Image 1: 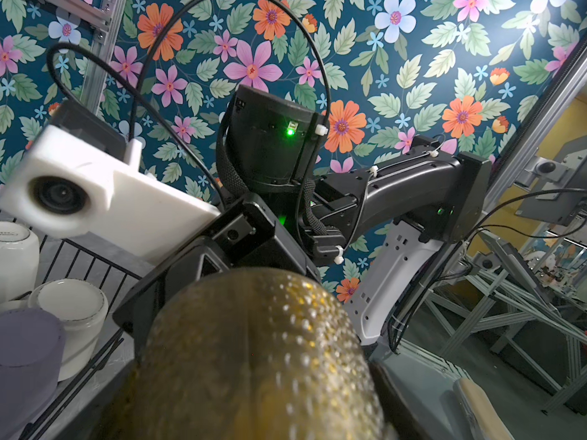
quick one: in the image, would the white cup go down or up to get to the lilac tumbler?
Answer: down
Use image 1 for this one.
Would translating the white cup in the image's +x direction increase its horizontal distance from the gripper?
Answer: no
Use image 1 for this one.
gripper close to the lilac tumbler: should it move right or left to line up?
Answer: left
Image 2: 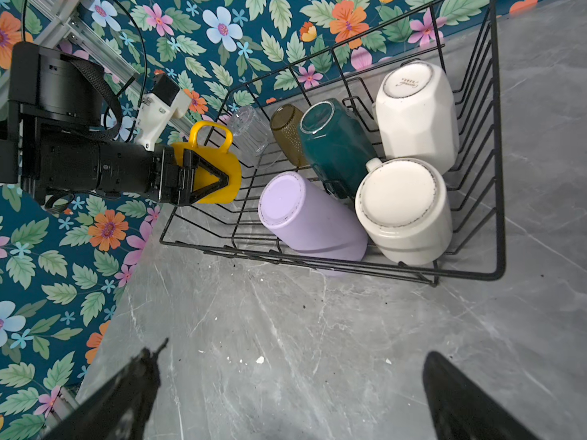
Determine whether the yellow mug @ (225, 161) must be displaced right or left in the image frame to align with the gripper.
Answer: right
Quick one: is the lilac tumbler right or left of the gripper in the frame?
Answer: right
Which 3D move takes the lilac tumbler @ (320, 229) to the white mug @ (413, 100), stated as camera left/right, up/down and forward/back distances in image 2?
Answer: 8.5 cm to the right; 11.5 cm up; 1.9 cm back
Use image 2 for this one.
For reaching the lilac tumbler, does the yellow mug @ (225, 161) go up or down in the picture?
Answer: down
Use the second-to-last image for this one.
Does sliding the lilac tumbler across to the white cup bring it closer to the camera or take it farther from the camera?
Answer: farther
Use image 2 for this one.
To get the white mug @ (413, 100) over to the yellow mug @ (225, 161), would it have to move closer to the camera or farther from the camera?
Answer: farther
